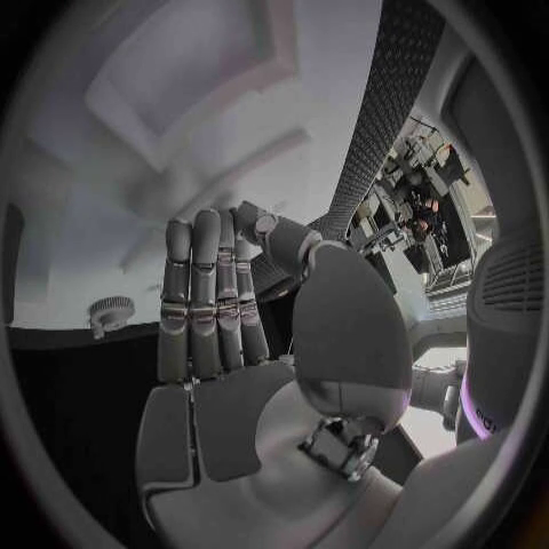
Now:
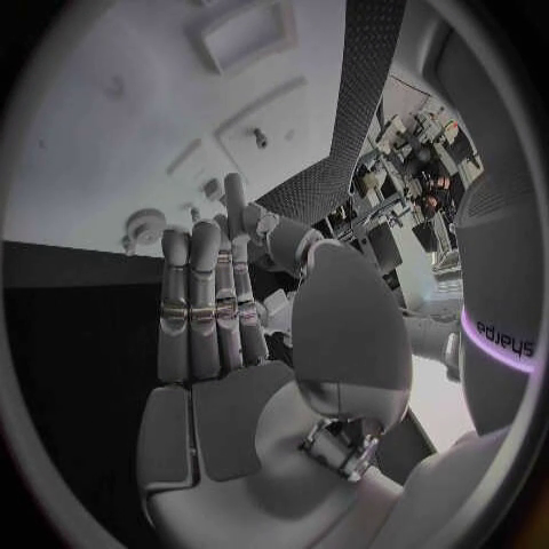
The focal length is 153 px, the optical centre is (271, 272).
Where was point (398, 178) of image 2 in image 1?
[390, 203]
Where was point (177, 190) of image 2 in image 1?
[141, 279]
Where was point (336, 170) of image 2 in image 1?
[334, 221]
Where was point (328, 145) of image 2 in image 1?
[328, 203]
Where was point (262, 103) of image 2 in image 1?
[238, 174]
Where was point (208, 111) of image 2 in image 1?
[155, 197]
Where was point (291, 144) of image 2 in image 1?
[282, 213]
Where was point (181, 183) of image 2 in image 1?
[143, 273]
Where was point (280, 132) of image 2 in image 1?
[268, 204]
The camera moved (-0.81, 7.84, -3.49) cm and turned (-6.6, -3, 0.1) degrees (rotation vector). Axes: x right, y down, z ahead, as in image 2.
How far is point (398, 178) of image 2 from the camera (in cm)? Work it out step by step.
In image 1: (390, 203)
Lens distortion: too large to triangulate
Estimated depth ≈ 197.9 cm
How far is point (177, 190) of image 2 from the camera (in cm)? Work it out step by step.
In image 1: (141, 279)
Lens distortion: too large to triangulate
Estimated depth ≈ 17.0 cm
